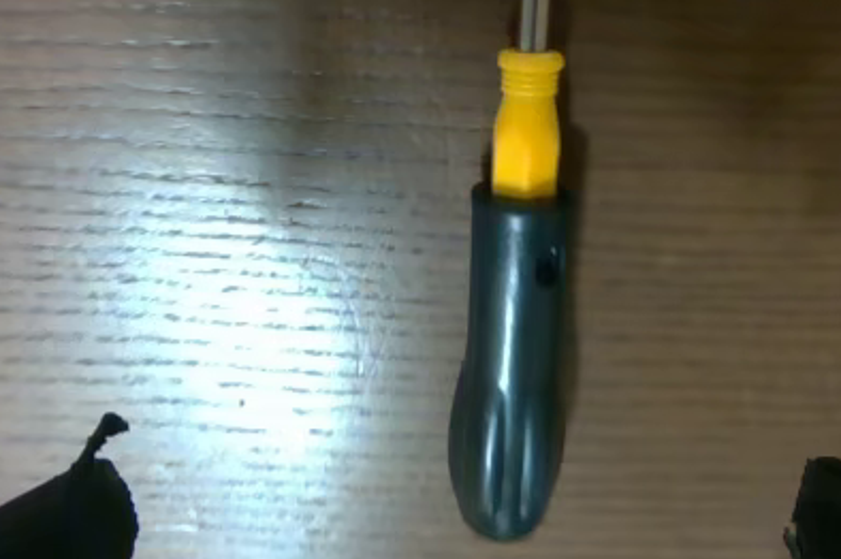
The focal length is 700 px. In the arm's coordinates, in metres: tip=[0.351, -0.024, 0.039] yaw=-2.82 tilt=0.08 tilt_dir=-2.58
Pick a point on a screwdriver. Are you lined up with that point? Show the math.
Screwdriver: at (509, 414)
Where the gripper would land: (438, 332)
Offset right in the image ≈ 0.011 m
Offset up in the image ≈ -0.007 m
Image right, in the arm's axes = (cos(yaw), sin(yaw)) = (cos(-2.82), sin(-2.82)) = (-0.949, -0.316)
Image up, in the arm's axes = (-sin(yaw), cos(yaw)) = (0.316, -0.949)
Move = offset right · image right + offset up · image up = 0.011 · (-0.949, -0.316) + (-0.007) · (0.316, -0.949) = (-0.013, 0.003) m
Target = tip + move = (0.351, -0.024) + (-0.013, 0.003) = (0.338, -0.021) m
Distance to move = √((-0.013)² + 0.003²) = 0.013 m
Lined up (within 0.02 m)? 0.013 < 0.02, so yes
